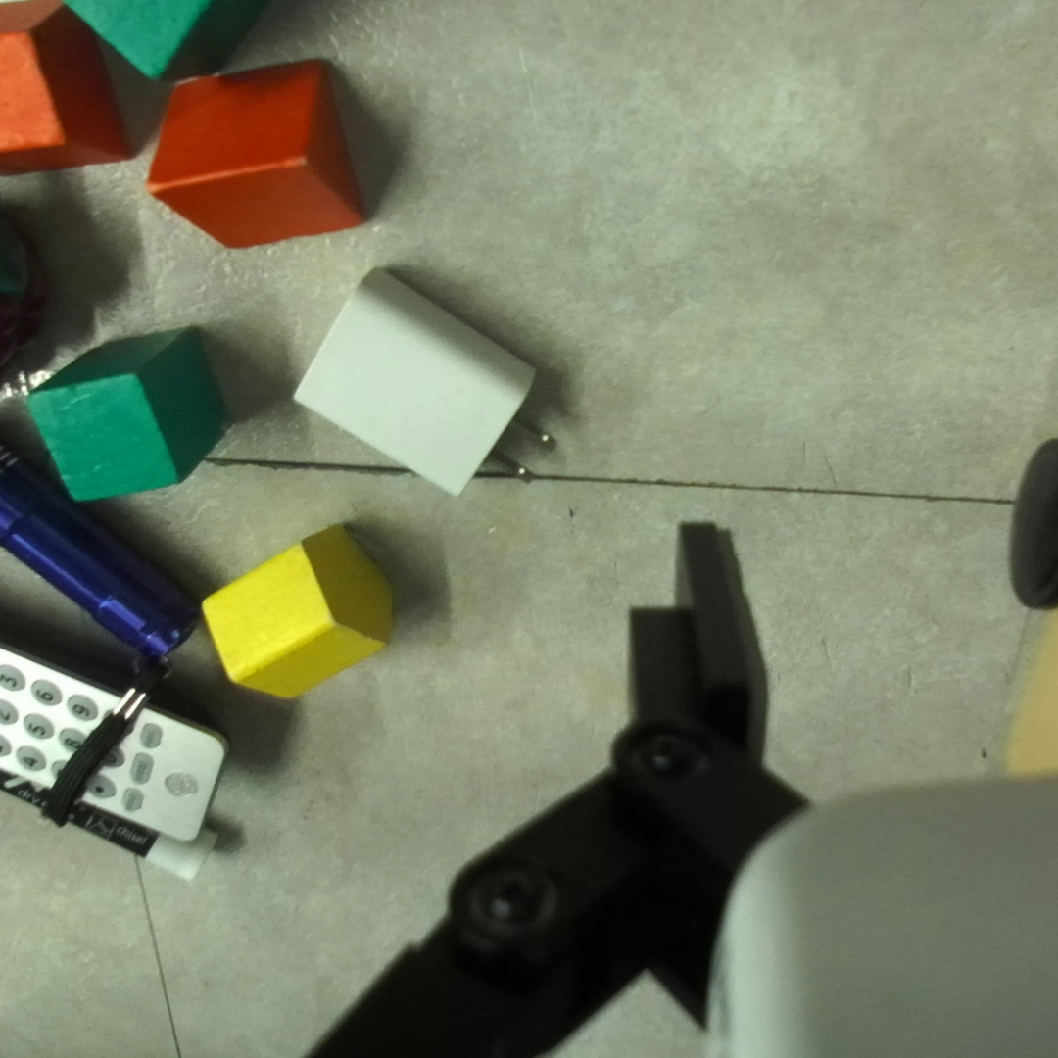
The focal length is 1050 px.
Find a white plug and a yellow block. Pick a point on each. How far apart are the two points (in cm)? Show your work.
White plug: pixel (417, 383), depth ≈ 27.8 cm
Yellow block: pixel (300, 618), depth ≈ 30.0 cm
Gap across the image ≈ 7.4 cm
Depth gap = 30.0 − 27.8 = 2.2 cm
Distance = √(gap across the image² + depth gap²) = √(7.4² + 2.2²) = 7.7 cm
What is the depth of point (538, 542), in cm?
32.5
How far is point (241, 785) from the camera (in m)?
0.377
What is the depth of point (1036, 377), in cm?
29.4
